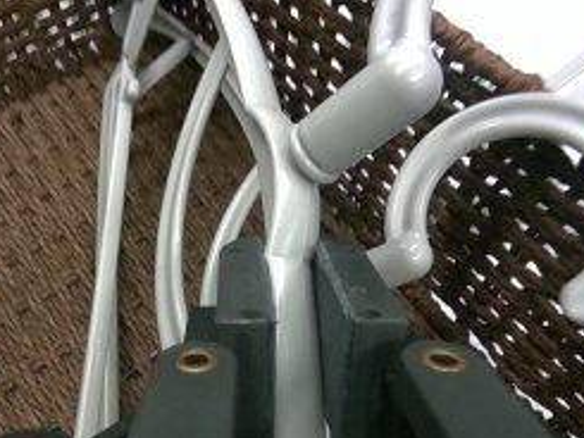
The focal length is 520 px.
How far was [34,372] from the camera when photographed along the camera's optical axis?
7.80 inches

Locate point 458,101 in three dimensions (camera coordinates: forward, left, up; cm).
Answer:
(16.2, -5.0, 3.5)

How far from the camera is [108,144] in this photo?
250 mm

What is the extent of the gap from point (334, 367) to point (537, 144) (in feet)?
0.346

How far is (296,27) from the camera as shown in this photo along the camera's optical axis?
0.681 ft

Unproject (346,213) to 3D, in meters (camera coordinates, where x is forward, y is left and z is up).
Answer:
(0.251, -0.026, 0.003)

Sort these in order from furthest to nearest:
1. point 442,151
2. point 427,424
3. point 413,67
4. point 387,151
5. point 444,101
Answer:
point 387,151 → point 444,101 → point 442,151 → point 413,67 → point 427,424

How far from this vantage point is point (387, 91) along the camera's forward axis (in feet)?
0.317

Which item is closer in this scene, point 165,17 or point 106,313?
point 106,313

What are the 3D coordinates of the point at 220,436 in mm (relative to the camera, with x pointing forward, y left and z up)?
(56, 8, -24)

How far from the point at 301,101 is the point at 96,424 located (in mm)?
159

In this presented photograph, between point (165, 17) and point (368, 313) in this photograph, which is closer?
point (368, 313)

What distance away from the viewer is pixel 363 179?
231mm

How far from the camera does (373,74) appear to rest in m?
0.098

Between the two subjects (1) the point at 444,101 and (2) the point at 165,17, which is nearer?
(1) the point at 444,101

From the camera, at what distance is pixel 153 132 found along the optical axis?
270mm

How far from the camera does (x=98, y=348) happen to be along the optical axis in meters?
0.201

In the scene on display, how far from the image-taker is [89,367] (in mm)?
197

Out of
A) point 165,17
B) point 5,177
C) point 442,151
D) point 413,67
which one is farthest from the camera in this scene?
point 165,17

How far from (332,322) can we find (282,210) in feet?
0.091

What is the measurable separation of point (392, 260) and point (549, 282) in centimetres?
7.6

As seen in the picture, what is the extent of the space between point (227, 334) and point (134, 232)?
17.5 cm
